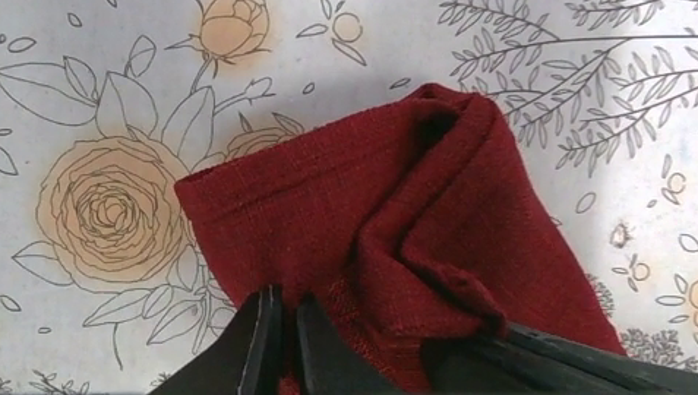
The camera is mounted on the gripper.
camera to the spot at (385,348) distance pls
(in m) 0.143 m
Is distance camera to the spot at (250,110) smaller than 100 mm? nope
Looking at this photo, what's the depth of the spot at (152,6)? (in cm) 15.4 cm
